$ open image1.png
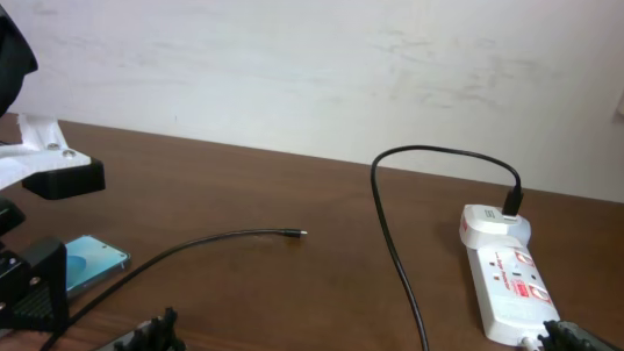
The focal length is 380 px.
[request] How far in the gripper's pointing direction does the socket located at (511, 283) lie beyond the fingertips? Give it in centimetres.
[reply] 22.0 cm
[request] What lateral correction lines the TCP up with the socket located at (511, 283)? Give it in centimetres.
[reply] Right 14.0 cm
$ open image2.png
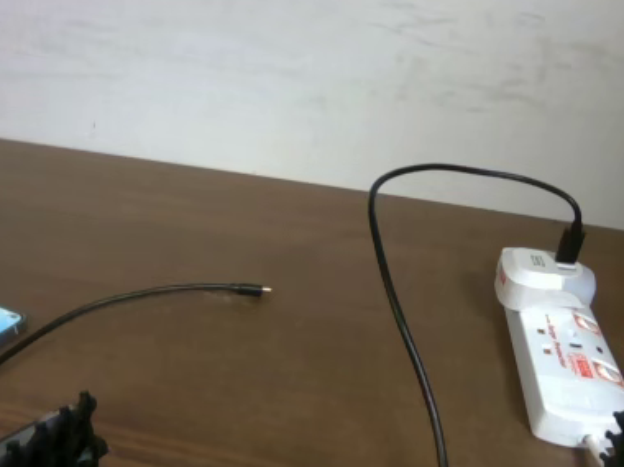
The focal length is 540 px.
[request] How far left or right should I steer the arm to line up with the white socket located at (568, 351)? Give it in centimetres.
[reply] Right 14.2 cm
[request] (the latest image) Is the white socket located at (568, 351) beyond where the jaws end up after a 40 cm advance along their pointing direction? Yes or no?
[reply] No
